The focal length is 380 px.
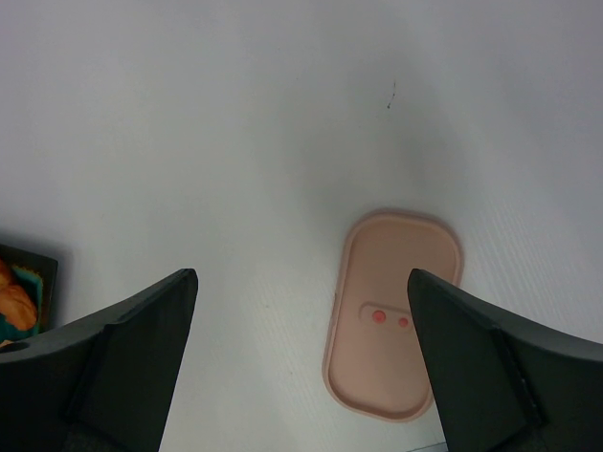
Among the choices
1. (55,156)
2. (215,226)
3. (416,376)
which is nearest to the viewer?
(416,376)

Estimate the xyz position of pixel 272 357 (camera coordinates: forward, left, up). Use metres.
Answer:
(0.365, 0.028, -0.129)

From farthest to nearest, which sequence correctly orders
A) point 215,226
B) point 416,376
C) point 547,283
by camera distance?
point 215,226 > point 416,376 > point 547,283

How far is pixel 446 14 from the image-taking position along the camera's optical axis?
31.1cm

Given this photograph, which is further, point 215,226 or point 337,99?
point 215,226

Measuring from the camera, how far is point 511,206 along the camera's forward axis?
1.000 ft

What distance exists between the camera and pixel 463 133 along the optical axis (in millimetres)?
312

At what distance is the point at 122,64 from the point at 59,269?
0.238m

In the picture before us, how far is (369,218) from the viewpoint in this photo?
0.332 m

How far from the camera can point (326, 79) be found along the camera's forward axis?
0.339 meters

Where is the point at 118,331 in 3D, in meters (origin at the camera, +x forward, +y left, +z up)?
(0.089, 0.044, -0.025)

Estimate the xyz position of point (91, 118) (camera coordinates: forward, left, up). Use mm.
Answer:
(405, 227, 117)

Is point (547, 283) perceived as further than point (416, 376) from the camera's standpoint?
No

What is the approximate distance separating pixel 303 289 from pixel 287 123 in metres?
0.156

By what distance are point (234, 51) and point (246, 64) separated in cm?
1.8

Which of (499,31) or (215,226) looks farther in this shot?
(215,226)

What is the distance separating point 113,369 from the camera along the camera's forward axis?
0.285 ft

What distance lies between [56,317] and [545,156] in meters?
0.520

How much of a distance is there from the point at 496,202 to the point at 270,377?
263mm

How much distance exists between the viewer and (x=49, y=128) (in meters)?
0.420

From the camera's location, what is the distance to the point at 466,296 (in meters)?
0.108

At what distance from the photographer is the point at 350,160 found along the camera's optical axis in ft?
1.104

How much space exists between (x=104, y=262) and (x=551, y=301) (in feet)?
1.424
